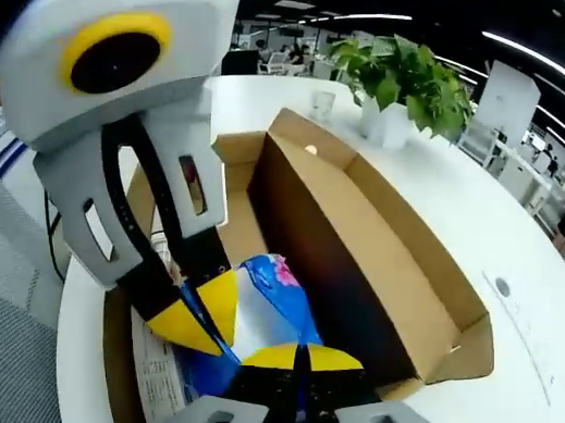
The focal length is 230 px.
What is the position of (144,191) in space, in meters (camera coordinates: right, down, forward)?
(-0.149, -0.025, 0.216)

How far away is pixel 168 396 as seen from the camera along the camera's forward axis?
82 mm

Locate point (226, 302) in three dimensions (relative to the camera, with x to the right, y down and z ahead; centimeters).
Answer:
(-2.8, 4.4, 10.4)

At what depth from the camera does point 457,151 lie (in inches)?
29.02

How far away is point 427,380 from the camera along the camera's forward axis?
0.08m

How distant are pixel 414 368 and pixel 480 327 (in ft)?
0.40

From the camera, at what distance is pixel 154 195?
9.1cm

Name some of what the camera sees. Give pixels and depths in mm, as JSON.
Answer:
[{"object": "potted green plant", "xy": [404, 82], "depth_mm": 390}]

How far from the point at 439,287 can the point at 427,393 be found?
11.9cm

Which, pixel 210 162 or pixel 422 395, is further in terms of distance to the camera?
pixel 422 395

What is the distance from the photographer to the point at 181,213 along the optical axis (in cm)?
8.9

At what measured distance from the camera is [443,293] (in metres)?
0.20

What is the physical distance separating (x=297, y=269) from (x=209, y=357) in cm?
12.1

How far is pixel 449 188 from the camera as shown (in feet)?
1.45

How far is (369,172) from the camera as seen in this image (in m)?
0.32

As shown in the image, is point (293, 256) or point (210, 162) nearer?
point (210, 162)

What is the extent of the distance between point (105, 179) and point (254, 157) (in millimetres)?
231

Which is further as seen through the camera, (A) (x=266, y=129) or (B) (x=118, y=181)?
(A) (x=266, y=129)
